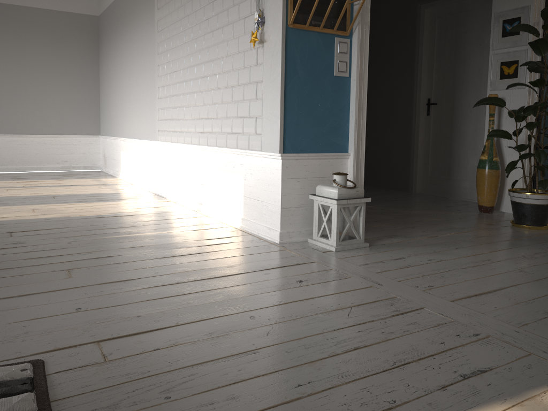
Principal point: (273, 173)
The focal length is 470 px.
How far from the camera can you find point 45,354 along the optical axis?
5.10 feet

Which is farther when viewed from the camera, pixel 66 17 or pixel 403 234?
pixel 66 17

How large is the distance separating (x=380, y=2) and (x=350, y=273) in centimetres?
484

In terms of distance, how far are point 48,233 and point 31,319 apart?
1618 millimetres

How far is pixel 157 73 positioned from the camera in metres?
5.26

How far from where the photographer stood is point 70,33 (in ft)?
25.8

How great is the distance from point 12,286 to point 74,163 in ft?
20.6

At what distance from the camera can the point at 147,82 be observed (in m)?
5.67

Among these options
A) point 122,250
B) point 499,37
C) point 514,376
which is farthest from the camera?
point 499,37

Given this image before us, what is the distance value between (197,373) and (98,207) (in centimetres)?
328

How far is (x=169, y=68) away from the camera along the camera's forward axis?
4.89m

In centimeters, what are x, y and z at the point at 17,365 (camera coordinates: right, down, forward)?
(-78, 58, 143)

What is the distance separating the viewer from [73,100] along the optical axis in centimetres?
796

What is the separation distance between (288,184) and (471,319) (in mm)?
1502

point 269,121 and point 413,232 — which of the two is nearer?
point 269,121

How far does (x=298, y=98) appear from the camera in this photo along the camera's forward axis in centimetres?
312

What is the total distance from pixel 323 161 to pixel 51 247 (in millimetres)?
1826

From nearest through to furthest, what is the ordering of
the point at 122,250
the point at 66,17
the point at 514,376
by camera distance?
the point at 514,376 < the point at 122,250 < the point at 66,17

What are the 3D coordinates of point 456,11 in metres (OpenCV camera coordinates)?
(2.09, -1.85, 5.42)

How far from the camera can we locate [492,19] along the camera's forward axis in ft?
15.3

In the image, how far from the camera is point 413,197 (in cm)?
548

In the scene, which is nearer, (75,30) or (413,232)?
(413,232)

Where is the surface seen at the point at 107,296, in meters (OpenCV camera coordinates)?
(-0.73, 0.54, 2.09)
